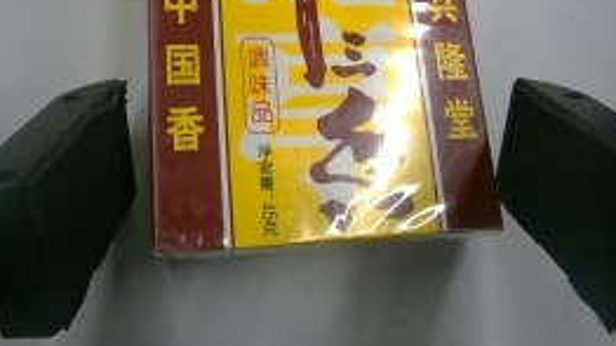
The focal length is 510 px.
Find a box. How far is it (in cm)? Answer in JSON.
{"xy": [316, 118], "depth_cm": 8.6}
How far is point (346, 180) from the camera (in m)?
0.085
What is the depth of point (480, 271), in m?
0.110
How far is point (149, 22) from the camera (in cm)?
8.6
